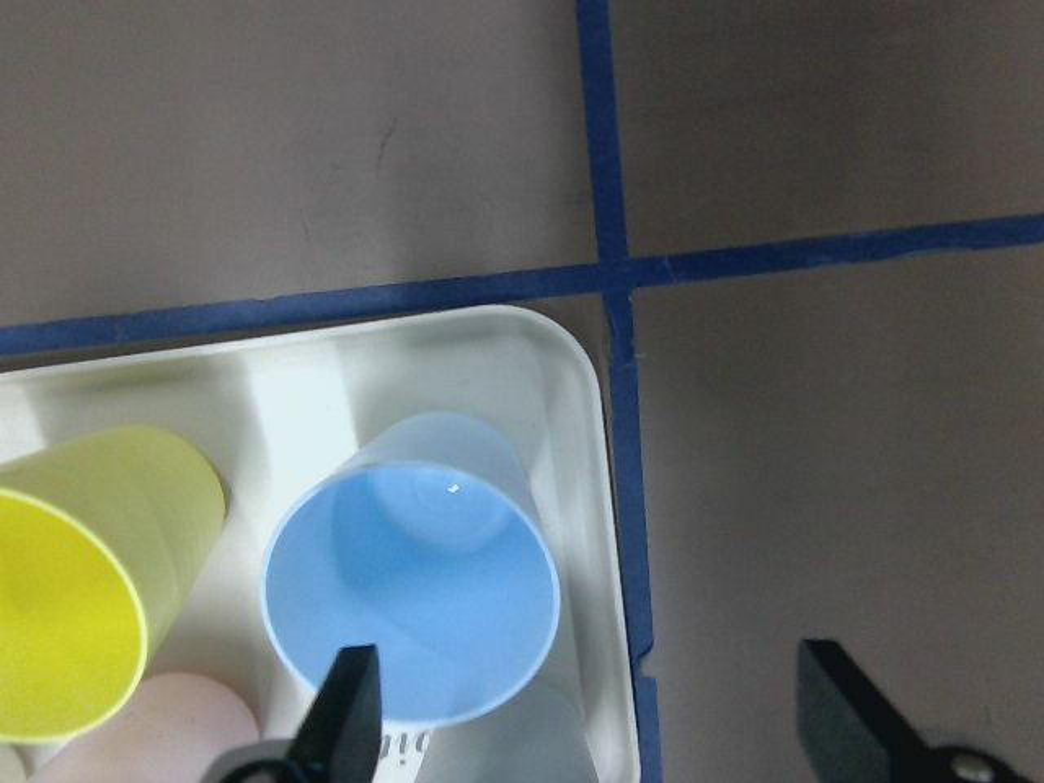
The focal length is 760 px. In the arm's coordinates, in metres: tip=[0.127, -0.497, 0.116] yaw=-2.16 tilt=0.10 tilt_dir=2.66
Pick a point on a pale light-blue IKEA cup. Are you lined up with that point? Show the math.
Pale light-blue IKEA cup: at (415, 555)
Spot straight below the gripper: (559, 485)
Offset right in the image: about -0.052 m
Offset up in the image: about -0.021 m
Image right, in the arm's axes = (cos(yaw), sin(yaw)) = (cos(-2.16), sin(-2.16)) = (-0.556, -0.831)
Image up, in the arm's axes = (-sin(yaw), cos(yaw)) = (0.831, -0.556)
Move = offset right * image right + offset up * image up = -0.052 * (-0.556, -0.831) + (-0.021) * (0.831, -0.556) = (0.011, 0.055) m
Target = tip + move = (0.127, -0.497) + (0.011, 0.055) = (0.138, -0.442) m
Length of the move = sqrt(0.011^2 + 0.055^2) = 0.056 m
Lined up (within 0.02 m)? 0.056 >= 0.02, so no
